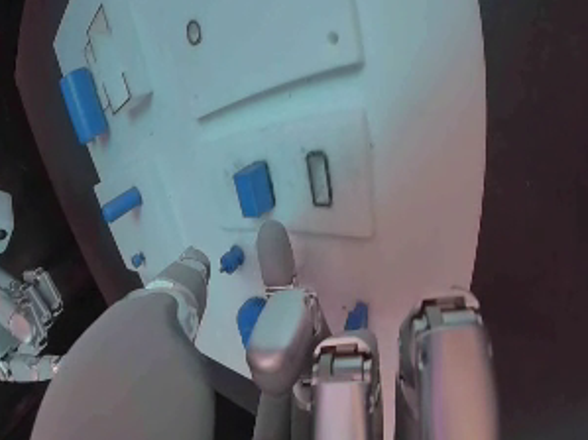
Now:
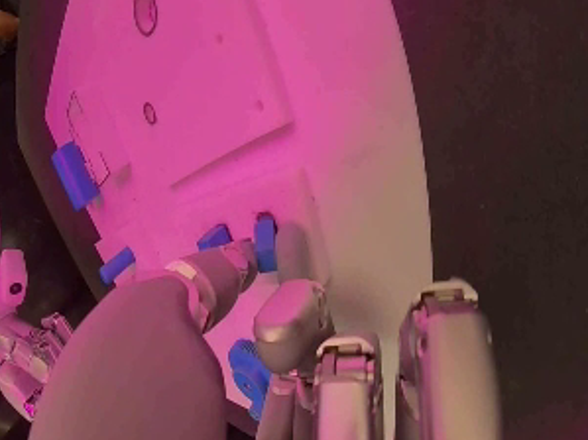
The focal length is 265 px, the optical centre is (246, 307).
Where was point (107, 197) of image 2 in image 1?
[115, 132]
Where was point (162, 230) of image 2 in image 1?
[179, 169]
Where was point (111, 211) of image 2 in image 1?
[118, 147]
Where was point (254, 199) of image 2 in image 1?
[306, 137]
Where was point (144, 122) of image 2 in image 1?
[183, 43]
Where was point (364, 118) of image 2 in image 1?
[435, 76]
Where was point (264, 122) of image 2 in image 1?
[334, 55]
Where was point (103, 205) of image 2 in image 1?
[108, 141]
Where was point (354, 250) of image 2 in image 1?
[404, 205]
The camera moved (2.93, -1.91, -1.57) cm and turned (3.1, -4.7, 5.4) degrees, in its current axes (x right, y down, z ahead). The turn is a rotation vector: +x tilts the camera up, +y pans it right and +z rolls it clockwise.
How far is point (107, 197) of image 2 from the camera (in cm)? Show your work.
In image 1: (115, 132)
Lens distortion: too large to triangulate
Depth by eye: about 25.7 cm
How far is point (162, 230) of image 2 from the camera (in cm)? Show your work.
In image 1: (179, 169)
Lens distortion: too large to triangulate
Depth by eye: about 22.1 cm
